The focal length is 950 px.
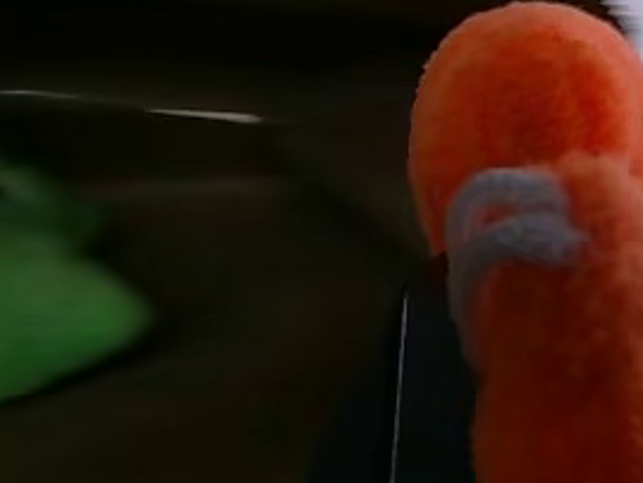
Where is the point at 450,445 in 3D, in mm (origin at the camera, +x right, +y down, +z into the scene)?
(9, 14, 64)

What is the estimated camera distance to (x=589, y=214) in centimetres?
6.0

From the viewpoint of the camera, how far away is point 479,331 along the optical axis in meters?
0.063

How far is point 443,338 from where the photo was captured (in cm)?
7.5

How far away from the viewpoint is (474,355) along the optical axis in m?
0.063

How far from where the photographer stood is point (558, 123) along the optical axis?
3.01 inches

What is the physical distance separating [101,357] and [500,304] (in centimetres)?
15.4

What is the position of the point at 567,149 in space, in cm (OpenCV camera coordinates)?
(2.0, -0.8, 7.6)

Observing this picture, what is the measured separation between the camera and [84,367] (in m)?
0.202

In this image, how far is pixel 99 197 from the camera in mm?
242

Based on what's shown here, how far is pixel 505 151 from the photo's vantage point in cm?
7.8

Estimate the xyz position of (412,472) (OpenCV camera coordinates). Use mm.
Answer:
(6, 15, 63)

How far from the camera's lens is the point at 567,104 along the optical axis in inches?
3.02
